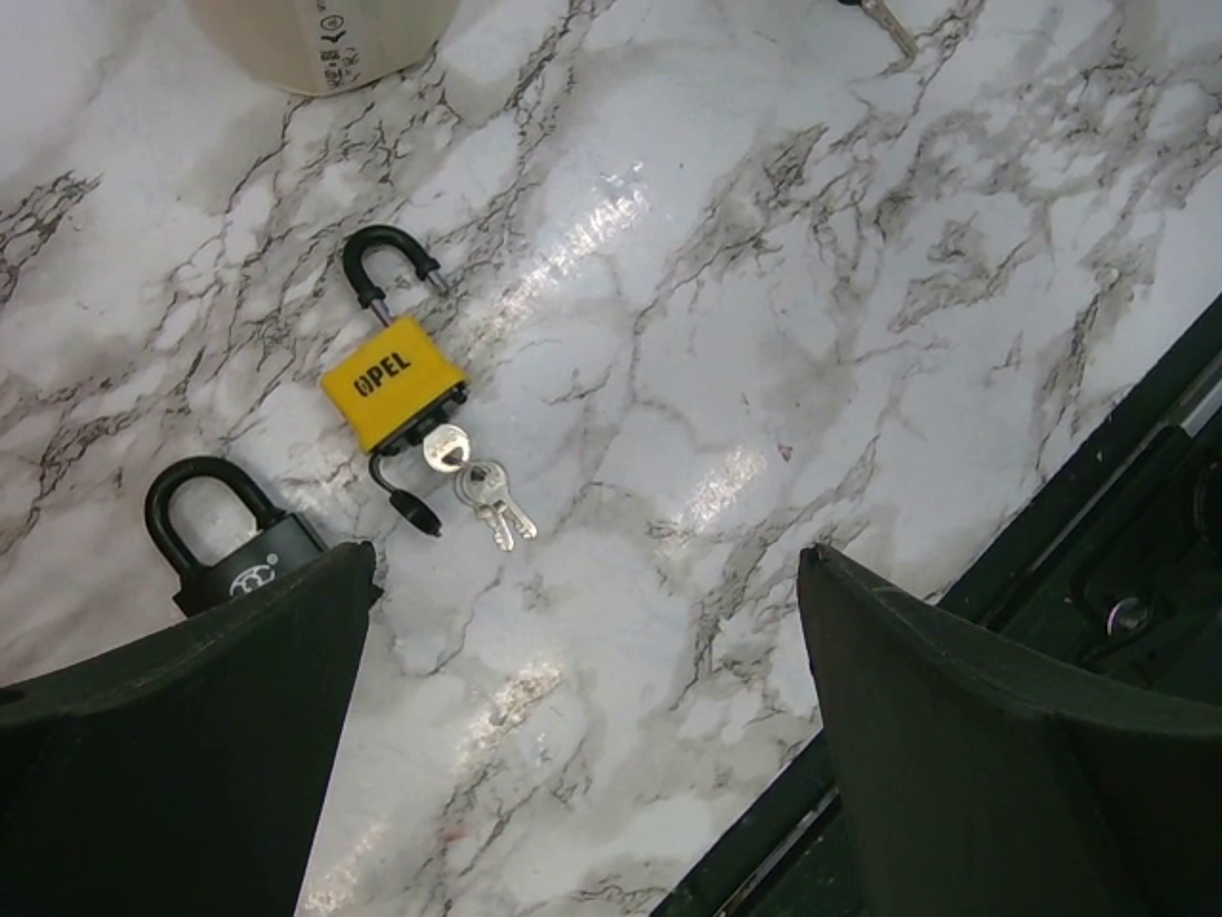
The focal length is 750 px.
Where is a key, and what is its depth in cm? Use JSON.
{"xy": [447, 447], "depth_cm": 29.5}
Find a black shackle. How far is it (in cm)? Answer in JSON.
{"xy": [205, 467], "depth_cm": 28.1}
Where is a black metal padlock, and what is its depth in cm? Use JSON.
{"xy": [287, 543], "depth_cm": 27.7}
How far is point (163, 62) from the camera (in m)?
0.287
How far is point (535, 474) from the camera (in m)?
0.319
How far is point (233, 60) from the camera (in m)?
0.288
